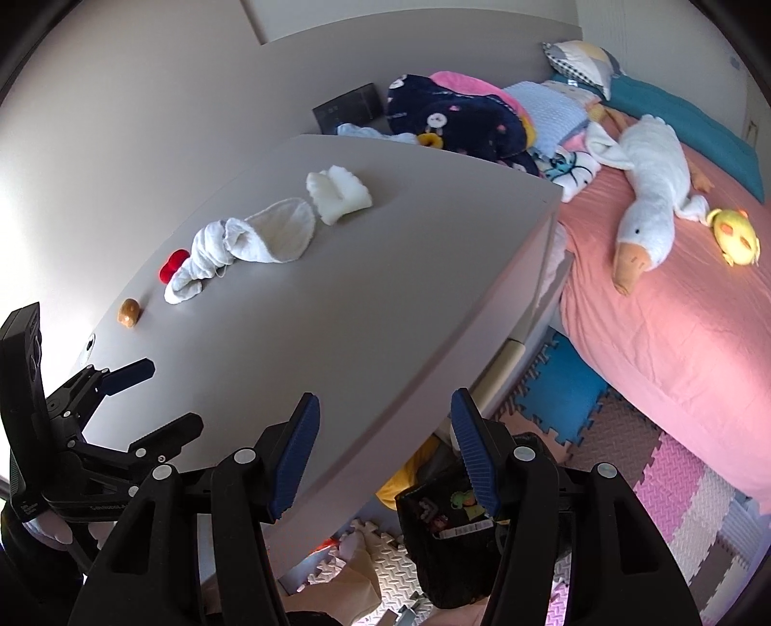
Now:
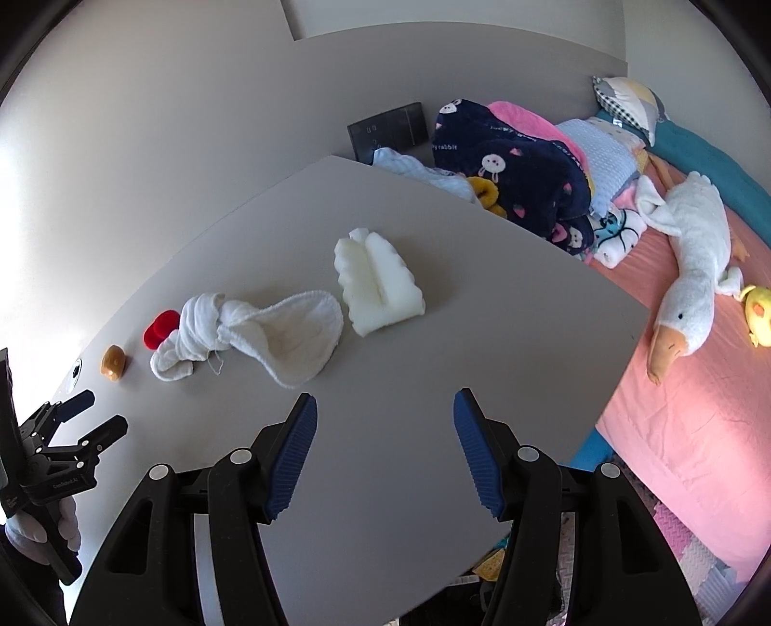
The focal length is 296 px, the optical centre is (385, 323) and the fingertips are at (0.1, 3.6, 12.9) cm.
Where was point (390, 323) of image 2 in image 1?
[348, 212]
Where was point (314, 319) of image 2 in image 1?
[295, 221]
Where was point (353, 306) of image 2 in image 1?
[320, 205]
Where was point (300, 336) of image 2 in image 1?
[285, 237]
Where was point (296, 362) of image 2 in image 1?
[284, 254]
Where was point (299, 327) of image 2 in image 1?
[284, 228]
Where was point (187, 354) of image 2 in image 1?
[198, 271]
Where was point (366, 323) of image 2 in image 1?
[330, 213]
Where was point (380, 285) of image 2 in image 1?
[338, 190]
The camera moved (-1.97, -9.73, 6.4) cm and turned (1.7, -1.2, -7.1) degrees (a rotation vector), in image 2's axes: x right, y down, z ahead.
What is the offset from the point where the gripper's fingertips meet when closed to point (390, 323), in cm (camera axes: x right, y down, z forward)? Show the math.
In image 1: (348, 212)
Lens distortion: too large to triangulate
Depth ≈ 20.0 cm
Right of the camera = (x − centre x) × depth ÷ focal length = (390 − 385) × 20.0 ÷ 296 = 0.3 cm
Down from the camera = (y − centre y) × depth ÷ focal length = (323 − 323) × 20.0 ÷ 296 = 0.0 cm
Offset = (right, down, depth) − fingertips = (0.3, 0.0, 20.0) − (0.1, 3.6, 12.9) = (0.2, -3.6, 7.1) cm
Would closing now pinch that exact spot? no
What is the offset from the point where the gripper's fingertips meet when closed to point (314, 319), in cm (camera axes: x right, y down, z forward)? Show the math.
In image 1: (295, 221)
Lens distortion: too large to triangulate
Depth ≈ 19.5 cm
Right of the camera = (x − centre x) × depth ÷ focal length = (314 − 385) × 19.5 ÷ 296 = -4.7 cm
Down from the camera = (y − centre y) × depth ÷ focal length = (319 − 323) × 19.5 ÷ 296 = -0.3 cm
Offset = (right, down, depth) − fingertips = (-4.7, -0.3, 19.5) − (0.1, 3.6, 12.9) = (-4.8, -3.9, 6.6) cm
Would closing now pinch that exact spot? no
